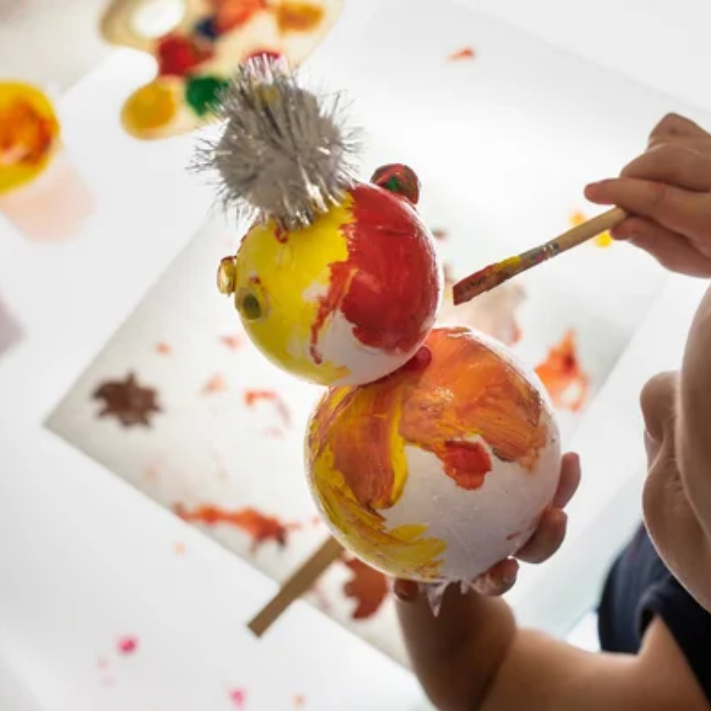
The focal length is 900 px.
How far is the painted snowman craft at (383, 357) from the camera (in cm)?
45.5
